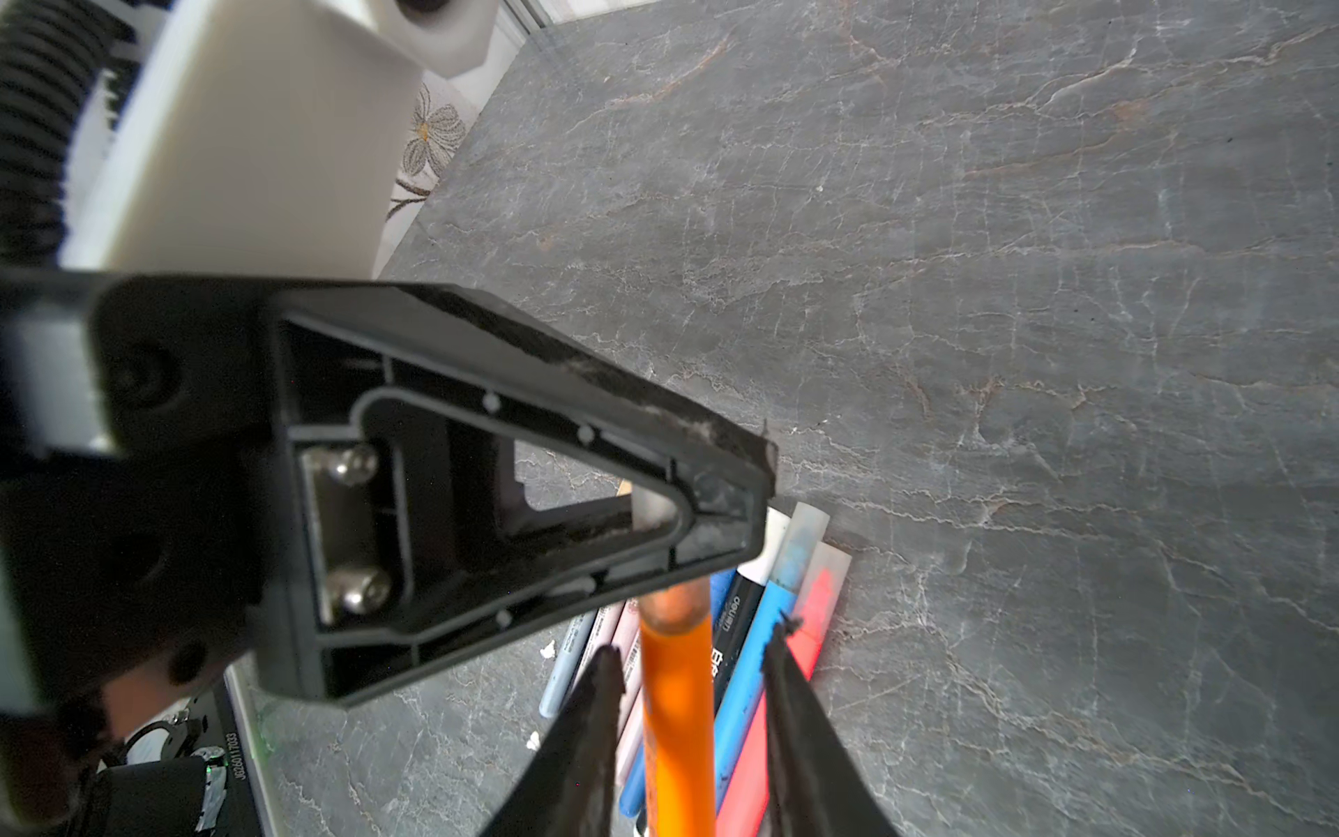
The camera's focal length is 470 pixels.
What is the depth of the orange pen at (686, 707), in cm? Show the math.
Real size ~ 1.4 cm
Edges: (643, 709), (712, 707)
Size in pixels = sqrt((712 - 643)**2 + (709 - 707)**2) = 69 px
Depth = focal length * real size / size in pixels = 470 * 1.4 / 69 = 9.5 cm
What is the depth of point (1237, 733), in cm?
14.1
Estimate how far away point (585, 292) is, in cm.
37.1
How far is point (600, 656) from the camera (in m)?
0.093
